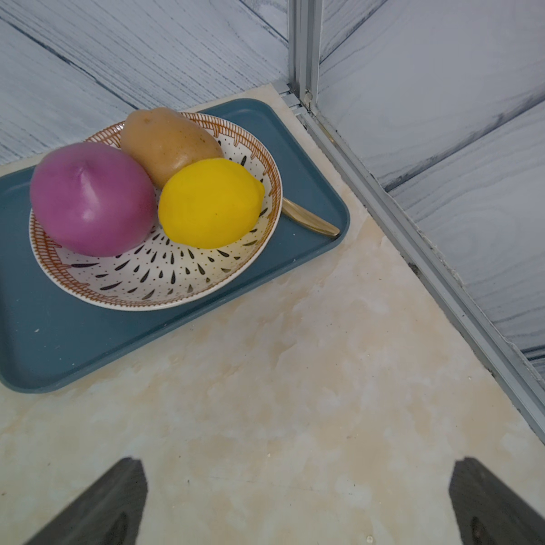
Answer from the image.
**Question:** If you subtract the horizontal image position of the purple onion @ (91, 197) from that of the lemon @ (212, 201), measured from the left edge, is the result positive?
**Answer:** yes

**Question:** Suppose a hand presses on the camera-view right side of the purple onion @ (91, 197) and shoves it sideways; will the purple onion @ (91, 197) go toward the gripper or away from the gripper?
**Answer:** away from the gripper

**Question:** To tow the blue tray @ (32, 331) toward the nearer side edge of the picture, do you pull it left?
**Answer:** yes

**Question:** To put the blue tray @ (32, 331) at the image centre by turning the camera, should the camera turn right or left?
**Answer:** left

